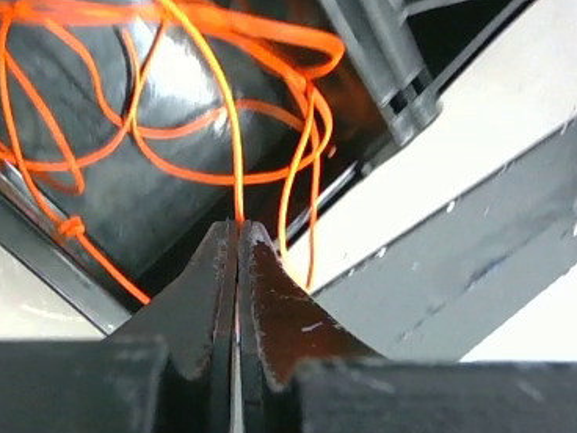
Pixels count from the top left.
The distance between the camera and pixel (209, 281) comes out to 10 cm.
The range from the camera to pixel (419, 254) is 36 cm.
The scene depth at pixel (516, 138) is 38 cm.
Looking through the camera, pixel (496, 190) is about 39 cm away.
Measured from the camera, the closer of pixel (427, 273) and pixel (185, 192) is pixel (185, 192).
